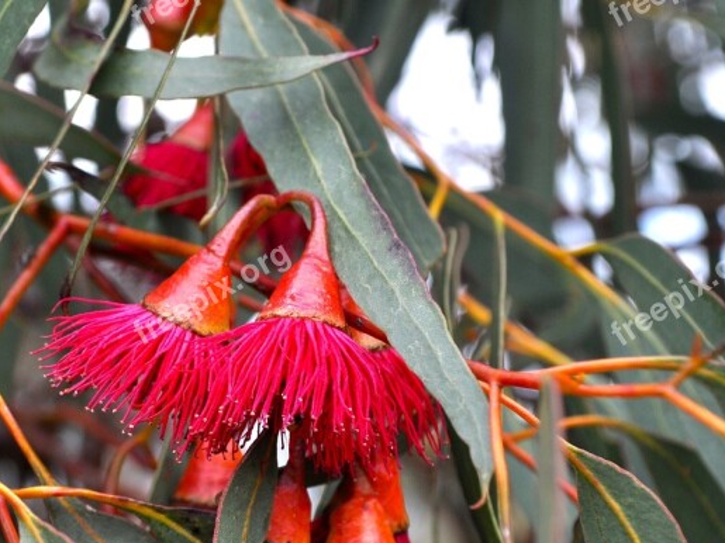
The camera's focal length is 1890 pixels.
**How far is the narrow pointed leaf @ (182, 76) from me, looking through this camera?**
348 mm

**What's the span of the red flowering gum blossom @ (303, 372) along its longest direction?**
44 mm

**I want to know how far the orange gum nut @ (209, 276) is from the camera.**
316 mm

